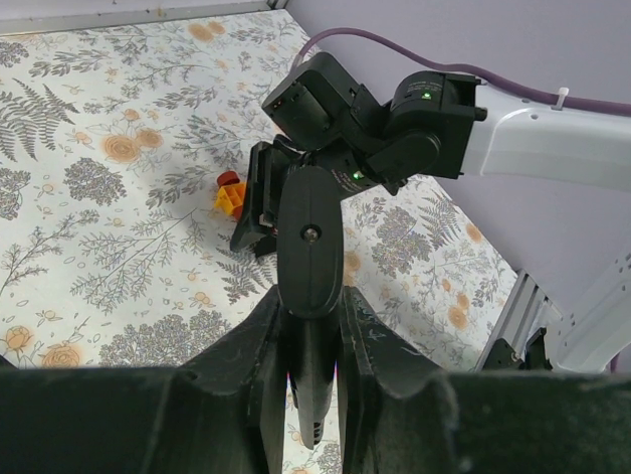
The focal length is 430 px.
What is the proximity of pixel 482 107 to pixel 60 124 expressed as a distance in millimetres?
442

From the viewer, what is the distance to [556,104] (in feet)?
1.036

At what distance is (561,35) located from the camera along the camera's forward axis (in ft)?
2.148

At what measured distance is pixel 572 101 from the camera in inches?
12.41

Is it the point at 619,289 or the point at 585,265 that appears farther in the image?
the point at 585,265

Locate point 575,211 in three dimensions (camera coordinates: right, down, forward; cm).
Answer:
(46.0, -4.4, 75.2)

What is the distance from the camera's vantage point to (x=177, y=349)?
427mm

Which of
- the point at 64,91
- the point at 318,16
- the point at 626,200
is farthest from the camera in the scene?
the point at 318,16

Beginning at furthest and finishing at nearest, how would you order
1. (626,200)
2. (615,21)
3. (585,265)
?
(585,265), (626,200), (615,21)

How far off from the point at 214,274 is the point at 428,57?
1.861 ft

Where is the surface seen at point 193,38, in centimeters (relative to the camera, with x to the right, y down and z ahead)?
(-19.1, -30.9, 67.9)

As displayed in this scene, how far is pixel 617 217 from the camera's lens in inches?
28.25

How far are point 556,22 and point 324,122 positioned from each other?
0.525 meters

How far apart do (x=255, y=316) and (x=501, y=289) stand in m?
0.761

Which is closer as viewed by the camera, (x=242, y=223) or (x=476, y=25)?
(x=242, y=223)

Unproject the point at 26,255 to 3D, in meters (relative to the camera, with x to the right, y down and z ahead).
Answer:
(-0.266, 0.017, 0.399)

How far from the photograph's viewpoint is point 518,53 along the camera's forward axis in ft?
2.288

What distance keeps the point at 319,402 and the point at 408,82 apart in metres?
0.295

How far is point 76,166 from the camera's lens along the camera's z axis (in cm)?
46.9

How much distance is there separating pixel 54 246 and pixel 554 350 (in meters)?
0.552

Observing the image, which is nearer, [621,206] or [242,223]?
[242,223]

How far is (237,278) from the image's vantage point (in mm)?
504

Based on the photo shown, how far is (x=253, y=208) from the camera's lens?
17.49 inches
